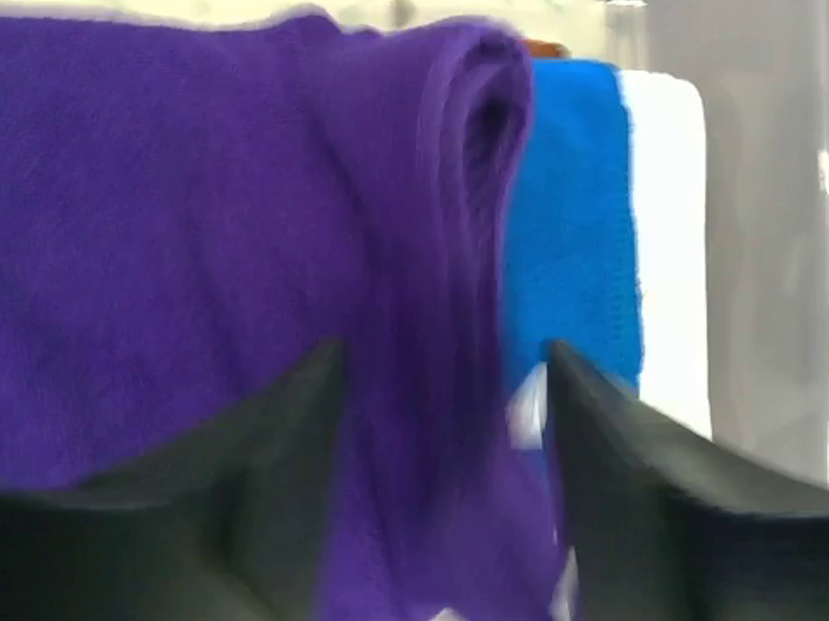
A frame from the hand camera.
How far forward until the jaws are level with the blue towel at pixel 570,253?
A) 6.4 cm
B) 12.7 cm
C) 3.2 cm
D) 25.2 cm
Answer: A
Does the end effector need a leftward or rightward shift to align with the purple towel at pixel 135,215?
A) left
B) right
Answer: A
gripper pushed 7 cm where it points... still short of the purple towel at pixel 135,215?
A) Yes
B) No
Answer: B
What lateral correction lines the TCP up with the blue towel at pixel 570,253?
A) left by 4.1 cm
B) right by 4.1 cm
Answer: B
